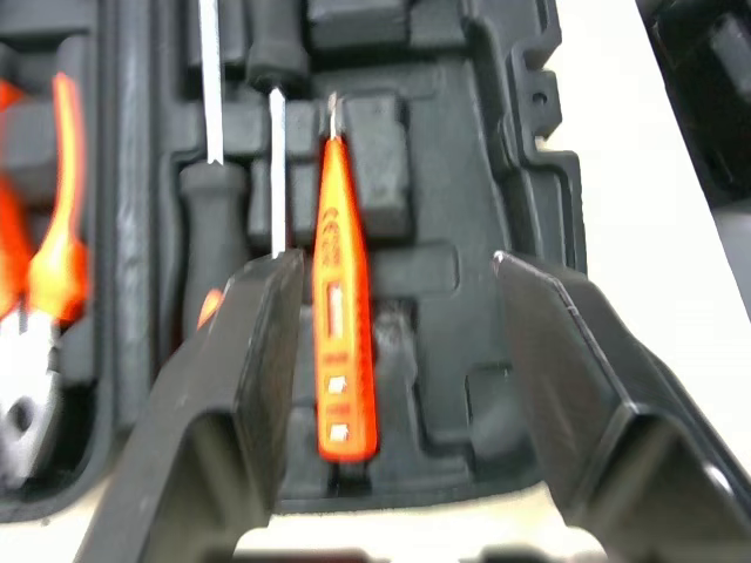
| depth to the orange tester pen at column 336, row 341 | 148 mm |
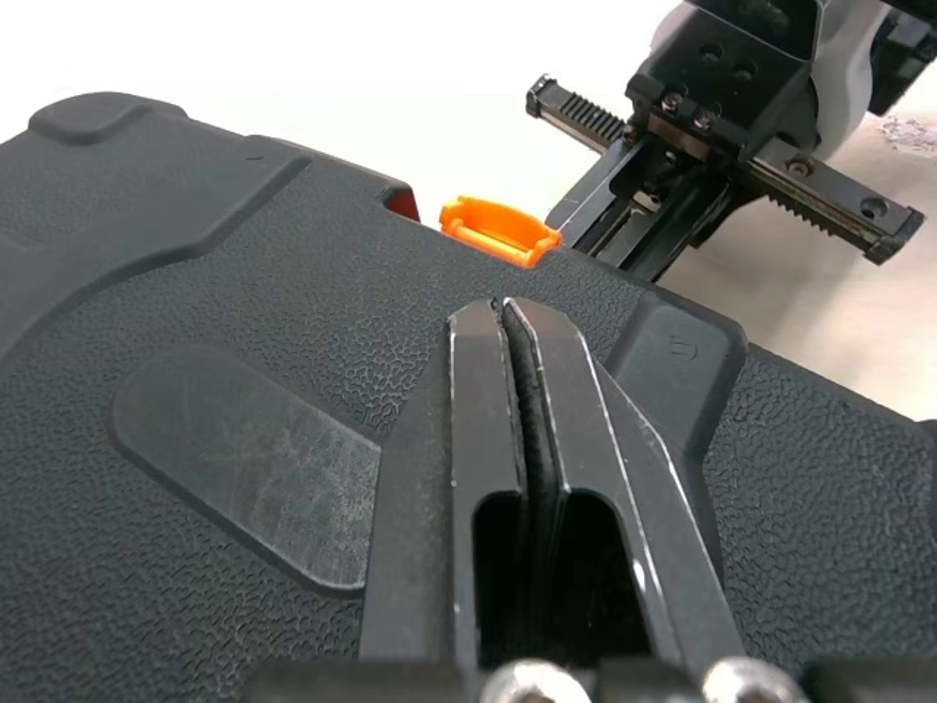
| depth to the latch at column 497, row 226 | 142 mm |
